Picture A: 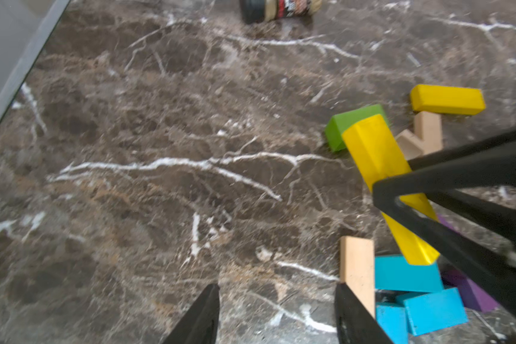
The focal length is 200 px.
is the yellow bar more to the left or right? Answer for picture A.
Right
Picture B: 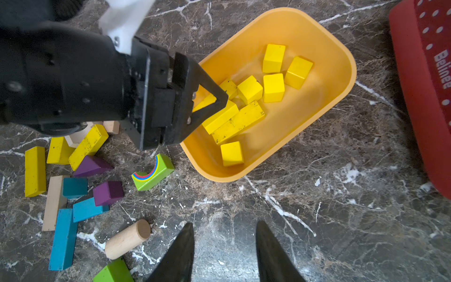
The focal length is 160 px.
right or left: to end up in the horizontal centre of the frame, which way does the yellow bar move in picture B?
Right
